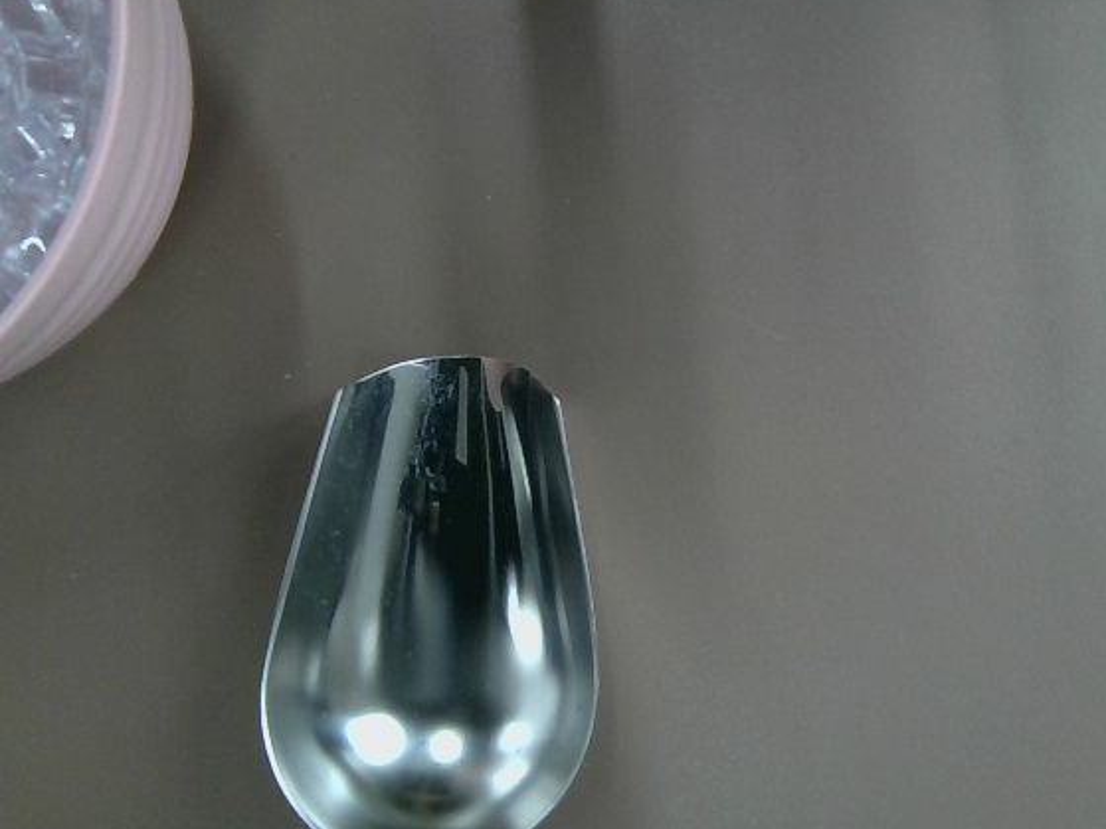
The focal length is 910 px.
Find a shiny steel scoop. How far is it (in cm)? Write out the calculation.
Pixel: (428, 697)
Opposite edges: (277, 609), (590, 609)
Size in pixels = 590 − 277 = 313 px
Physical size ≈ 9.3 cm
Distance from the camera = focal length × physical size / size in pixels = 910 × 9.3 / 313 = 27.0 cm
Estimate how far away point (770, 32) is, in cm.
30.1
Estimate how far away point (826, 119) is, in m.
0.300
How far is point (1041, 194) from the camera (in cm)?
29.8
